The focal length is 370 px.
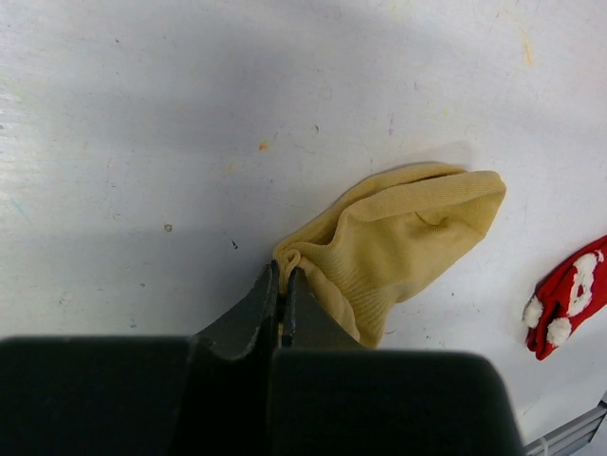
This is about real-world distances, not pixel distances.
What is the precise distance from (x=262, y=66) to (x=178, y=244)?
6.7cm

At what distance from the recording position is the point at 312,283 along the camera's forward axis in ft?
0.478

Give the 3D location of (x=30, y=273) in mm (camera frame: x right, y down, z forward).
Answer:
(-83, 13, 113)

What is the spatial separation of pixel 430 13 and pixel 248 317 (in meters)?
0.134

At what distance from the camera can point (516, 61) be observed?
0.176 metres

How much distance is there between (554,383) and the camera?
39.3cm

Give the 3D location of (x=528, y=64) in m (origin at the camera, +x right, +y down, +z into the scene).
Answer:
(0.111, -0.082, 0.180)

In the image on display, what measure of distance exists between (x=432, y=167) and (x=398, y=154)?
19 mm

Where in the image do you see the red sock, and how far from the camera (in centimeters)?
(564,299), 26.9 centimeters

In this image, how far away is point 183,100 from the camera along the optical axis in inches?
4.49

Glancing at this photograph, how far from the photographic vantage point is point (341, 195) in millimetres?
158

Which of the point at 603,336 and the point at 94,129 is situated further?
the point at 603,336

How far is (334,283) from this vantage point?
155 millimetres

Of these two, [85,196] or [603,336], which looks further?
[603,336]

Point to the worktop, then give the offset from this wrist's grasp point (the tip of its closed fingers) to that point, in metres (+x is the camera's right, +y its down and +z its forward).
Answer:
(142, 142), offset (-0.043, -0.044, -0.036)

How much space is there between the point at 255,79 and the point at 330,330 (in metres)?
0.084

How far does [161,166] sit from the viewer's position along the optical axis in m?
0.118

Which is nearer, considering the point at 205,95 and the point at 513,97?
the point at 205,95

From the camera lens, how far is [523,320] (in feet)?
0.958
